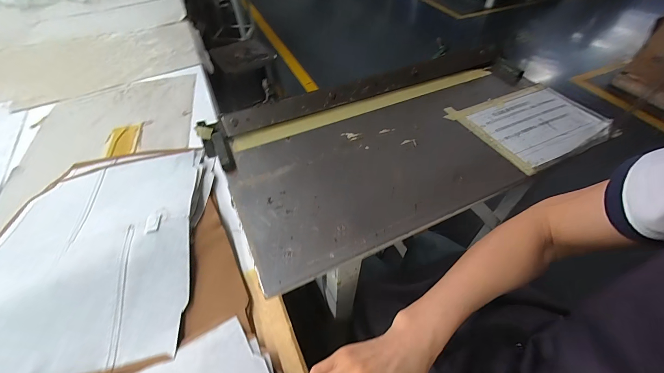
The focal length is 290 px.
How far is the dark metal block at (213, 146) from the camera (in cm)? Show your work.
Opposite edges: (204, 121), (225, 171)
Real span ≈ 8.7 cm
Apparent span = √((225 - 204)² + (171 - 121)²) = 54 px
Depth = focal length × real span / apparent span = 290 × 8.7 / 54 = 46.7 cm
